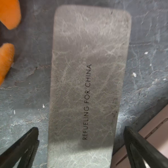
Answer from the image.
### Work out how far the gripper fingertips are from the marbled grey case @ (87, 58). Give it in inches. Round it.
It's 3 in.

